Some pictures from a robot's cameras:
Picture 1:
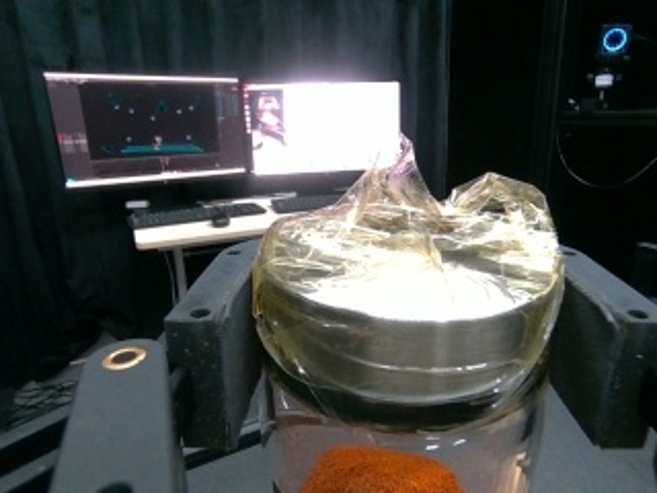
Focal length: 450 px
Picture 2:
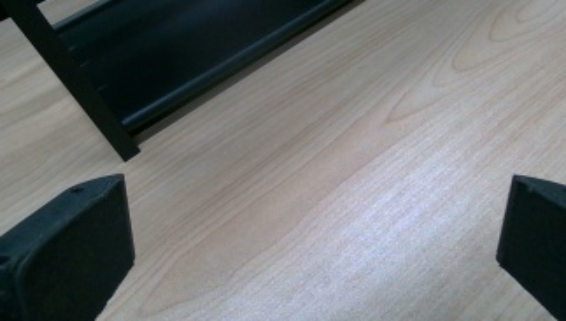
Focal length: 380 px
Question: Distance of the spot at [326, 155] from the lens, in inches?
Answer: 6.8

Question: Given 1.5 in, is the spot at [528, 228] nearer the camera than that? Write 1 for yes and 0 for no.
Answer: 0

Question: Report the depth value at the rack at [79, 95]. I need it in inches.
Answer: 6.7

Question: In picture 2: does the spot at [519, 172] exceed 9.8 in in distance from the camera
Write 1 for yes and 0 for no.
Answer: 0

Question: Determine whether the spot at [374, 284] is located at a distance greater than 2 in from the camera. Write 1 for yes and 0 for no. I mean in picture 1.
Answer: 1

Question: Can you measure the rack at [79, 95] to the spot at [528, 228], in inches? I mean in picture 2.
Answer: 6.9

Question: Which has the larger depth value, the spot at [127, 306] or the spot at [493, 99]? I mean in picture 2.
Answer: spot at [493, 99]

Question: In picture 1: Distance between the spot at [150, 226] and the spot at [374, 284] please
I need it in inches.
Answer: 64.9

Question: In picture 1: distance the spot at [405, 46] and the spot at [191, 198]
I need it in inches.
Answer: 50.9

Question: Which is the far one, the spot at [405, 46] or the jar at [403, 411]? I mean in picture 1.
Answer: spot at [405, 46]

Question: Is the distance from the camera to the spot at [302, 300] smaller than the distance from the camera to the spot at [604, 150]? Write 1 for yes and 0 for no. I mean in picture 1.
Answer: 1

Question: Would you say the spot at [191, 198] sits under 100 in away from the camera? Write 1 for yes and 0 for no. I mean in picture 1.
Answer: 1

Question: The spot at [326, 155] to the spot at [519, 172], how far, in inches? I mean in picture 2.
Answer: 3.0

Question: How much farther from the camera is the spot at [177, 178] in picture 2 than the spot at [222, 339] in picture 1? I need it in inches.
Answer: 4.3

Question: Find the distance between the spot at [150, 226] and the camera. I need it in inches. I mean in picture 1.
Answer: 62.7

